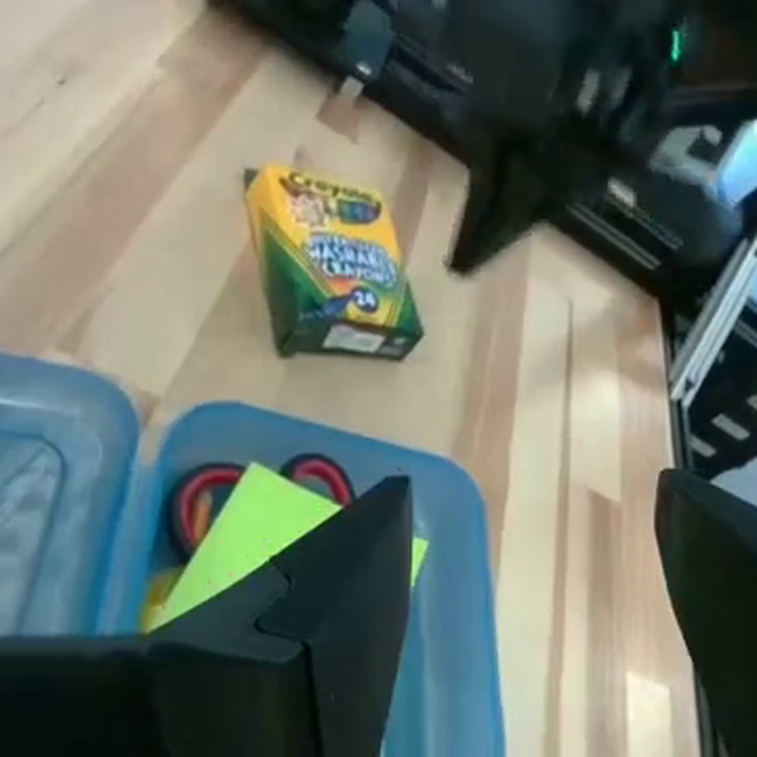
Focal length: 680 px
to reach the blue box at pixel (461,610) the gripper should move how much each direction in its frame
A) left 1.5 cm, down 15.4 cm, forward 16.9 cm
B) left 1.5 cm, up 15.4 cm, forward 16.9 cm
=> A) left 1.5 cm, down 15.4 cm, forward 16.9 cm
